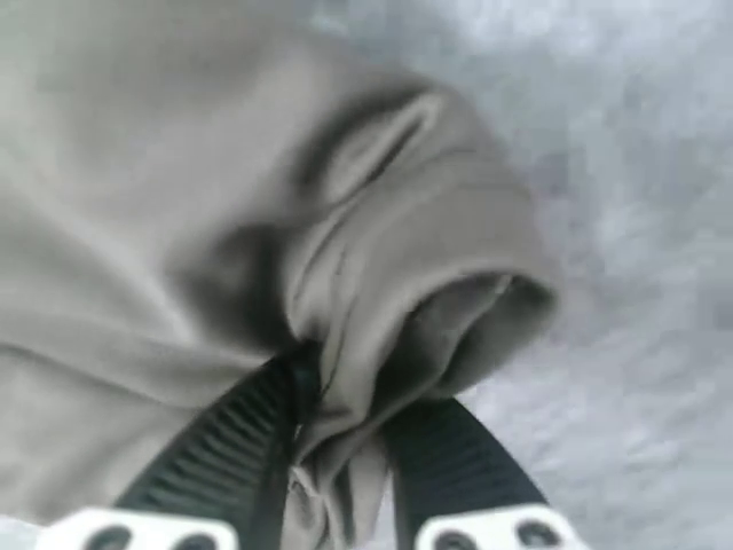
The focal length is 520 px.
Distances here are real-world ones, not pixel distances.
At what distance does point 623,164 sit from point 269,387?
8.4cm

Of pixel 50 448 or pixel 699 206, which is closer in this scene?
pixel 699 206

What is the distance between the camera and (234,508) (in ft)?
0.26

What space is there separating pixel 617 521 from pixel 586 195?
113mm

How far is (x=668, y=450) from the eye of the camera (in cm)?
14.2

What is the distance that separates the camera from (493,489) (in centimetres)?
8.5

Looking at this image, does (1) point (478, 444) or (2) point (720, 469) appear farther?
(2) point (720, 469)

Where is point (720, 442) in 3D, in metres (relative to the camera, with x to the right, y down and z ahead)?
(0.096, 0.046, 0.139)

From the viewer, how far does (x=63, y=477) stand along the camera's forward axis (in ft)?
0.52

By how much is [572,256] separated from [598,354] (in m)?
0.03

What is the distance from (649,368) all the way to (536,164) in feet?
0.20

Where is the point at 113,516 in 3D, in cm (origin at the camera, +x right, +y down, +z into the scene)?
(-3.5, 3.4, 7.3)

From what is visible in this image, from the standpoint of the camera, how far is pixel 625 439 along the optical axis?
141 mm

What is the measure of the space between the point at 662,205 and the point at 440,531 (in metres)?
0.08

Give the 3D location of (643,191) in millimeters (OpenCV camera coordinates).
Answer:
(56, -16, 104)

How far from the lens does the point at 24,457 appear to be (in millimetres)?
157

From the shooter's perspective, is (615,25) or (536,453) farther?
(536,453)

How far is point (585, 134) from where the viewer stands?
98 mm

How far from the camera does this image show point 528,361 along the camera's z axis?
0.425 ft

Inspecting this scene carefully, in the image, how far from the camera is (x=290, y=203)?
11.5 centimetres
